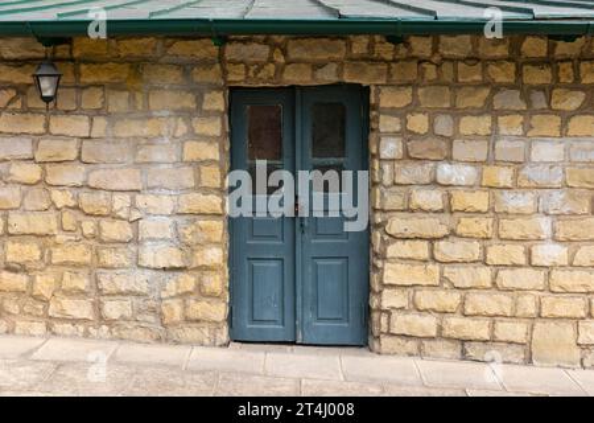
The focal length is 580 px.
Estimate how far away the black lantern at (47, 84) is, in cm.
443.0
